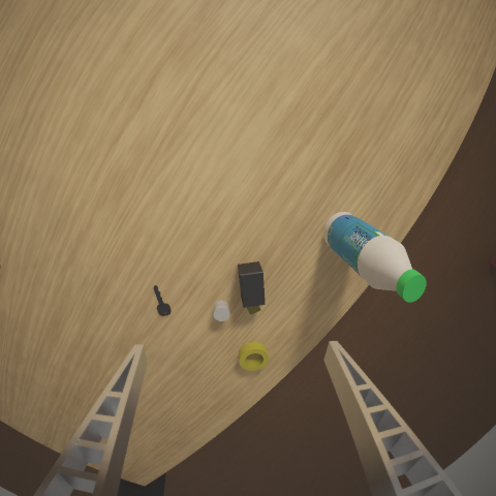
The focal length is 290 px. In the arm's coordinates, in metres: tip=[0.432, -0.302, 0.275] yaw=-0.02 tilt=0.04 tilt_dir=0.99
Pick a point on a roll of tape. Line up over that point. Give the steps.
Roll of tape: pixel (256, 362)
Where the gripper would land: (217, 207)
Gap right in the image ≈ 0.070 m
Gap up in the image ≈ -0.268 m
Image right, in the arm's axes = (cos(yaw), sin(yaw)) = (cos(-0.02), sin(-0.02)) = (1.000, -0.020)
Image up, in the arm's axes = (-sin(yaw), cos(yaw)) = (0.020, 1.000)
Move = gap right * image right + gap up * image up = 0.070 * (1.000, -0.020) + (-0.268) * (0.020, 1.000) = (0.065, -0.269) m
New position = tip + move = (0.432, -0.302) + (0.065, -0.269) = (0.497, -0.571) m
Distance to move = sqrt(0.065^2 + (-0.269)^2) = 0.277 m
Lined up before moving (within 0.02 m)? 0.277 >= 0.02, so no
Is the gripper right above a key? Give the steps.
Key: pixel (161, 305)
Where the gripper would land: (217, 207)
Gap right in the image ≈ -0.085 m
Gap up in the image ≈ -0.151 m
Image right, in the arm's axes = (cos(yaw), sin(yaw)) = (cos(-0.02), sin(-0.02)) = (1.000, -0.020)
Image up, in the arm's axes = (-sin(yaw), cos(yaw)) = (0.020, 1.000)
Move = gap right * image right + gap up * image up = -0.085 * (1.000, -0.020) + (-0.151) * (0.020, 1.000) = (-0.088, -0.149) m
New position = tip + move = (0.432, -0.302) + (-0.088, -0.149) = (0.344, -0.451) m
Distance to move = sqrt((-0.088)^2 + (-0.149)^2) = 0.173 m
Lined up (within 0.02 m)? 0.173 >= 0.02, so no
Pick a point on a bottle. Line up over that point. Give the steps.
Bottle: pixel (373, 255)
Where the gripper would land: (217, 207)
Gap right in the image ≈ 0.161 m
Gap up in the image ≈ -0.019 m
Image right, in the arm's axes = (cos(yaw), sin(yaw)) = (cos(-0.02), sin(-0.02)) = (1.000, -0.020)
Image up, in the arm's axes = (-sin(yaw), cos(yaw)) = (0.020, 1.000)
Move = gap right * image right + gap up * image up = 0.161 * (1.000, -0.020) + (-0.019) * (0.020, 1.000) = (0.161, -0.022) m
New position = tip + move = (0.432, -0.302) + (0.161, -0.022) = (0.593, -0.324) m
Distance to move = sqrt(0.161^2 + (-0.022)^2) = 0.162 m
Lined up before moving (within 0.02 m)? 0.162 >= 0.02, so no
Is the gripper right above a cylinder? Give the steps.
Cylinder: pixel (221, 310)
Where the gripper would land: (217, 207)
Gap right in the image ≈ 0.007 m
Gap up in the image ≈ -0.148 m
Image right, in the arm's axes = (cos(yaw), sin(yaw)) = (cos(-0.02), sin(-0.02)) = (1.000, -0.020)
Image up, in the arm's axes = (-sin(yaw), cos(yaw)) = (0.020, 1.000)
Move = gap right * image right + gap up * image up = 0.007 * (1.000, -0.020) + (-0.148) * (0.020, 1.000) = (0.004, -0.148) m
New position = tip + move = (0.432, -0.302) + (0.004, -0.148) = (0.436, -0.450) m
Distance to move = sqrt(0.004^2 + (-0.148)^2) = 0.148 m
Lined up (within 0.02 m)? 0.148 >= 0.02, so no
